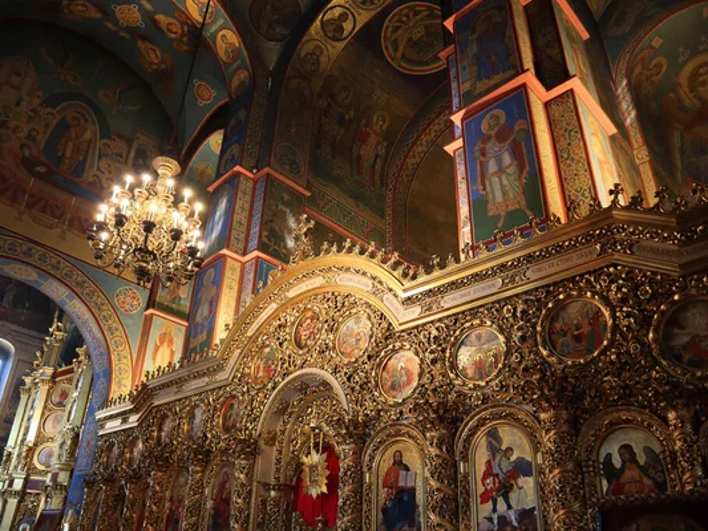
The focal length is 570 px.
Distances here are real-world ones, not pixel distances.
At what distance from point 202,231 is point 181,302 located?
1.83 metres

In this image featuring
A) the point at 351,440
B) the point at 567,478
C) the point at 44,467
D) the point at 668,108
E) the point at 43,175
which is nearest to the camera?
the point at 567,478

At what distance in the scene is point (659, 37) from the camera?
33.1 feet

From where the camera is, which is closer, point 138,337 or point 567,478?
point 567,478

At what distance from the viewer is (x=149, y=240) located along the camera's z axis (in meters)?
7.31

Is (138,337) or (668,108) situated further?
(138,337)

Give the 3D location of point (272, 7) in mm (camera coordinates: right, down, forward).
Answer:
(-1717, -5477, 12119)

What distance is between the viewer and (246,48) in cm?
1246

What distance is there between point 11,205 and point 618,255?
11764mm

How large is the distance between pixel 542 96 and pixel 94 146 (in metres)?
10.9

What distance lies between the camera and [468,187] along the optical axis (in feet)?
22.9

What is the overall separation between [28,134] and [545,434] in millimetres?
12675

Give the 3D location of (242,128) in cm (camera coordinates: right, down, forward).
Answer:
(-242, -298, 1237)

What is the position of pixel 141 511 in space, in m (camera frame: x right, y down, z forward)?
(-3.30, 3.83, 8.87)

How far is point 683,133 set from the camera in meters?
10.0

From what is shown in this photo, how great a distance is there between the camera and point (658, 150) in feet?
32.8

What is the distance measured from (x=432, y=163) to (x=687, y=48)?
5.87 meters

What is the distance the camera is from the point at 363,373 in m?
6.34

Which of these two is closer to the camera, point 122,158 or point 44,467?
point 122,158

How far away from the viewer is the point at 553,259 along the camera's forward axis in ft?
16.7

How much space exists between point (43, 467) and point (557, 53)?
61.0ft

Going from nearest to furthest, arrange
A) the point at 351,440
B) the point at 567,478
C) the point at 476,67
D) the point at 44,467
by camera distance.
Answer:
the point at 567,478
the point at 351,440
the point at 476,67
the point at 44,467

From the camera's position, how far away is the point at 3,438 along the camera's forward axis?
832 inches
